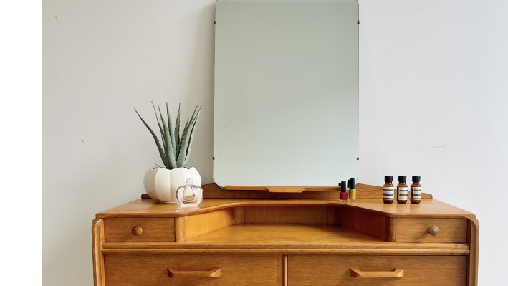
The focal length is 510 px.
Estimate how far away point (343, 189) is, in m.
2.361
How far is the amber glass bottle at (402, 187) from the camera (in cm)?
217.6
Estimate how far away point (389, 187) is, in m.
2.188
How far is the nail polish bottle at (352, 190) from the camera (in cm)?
238.3
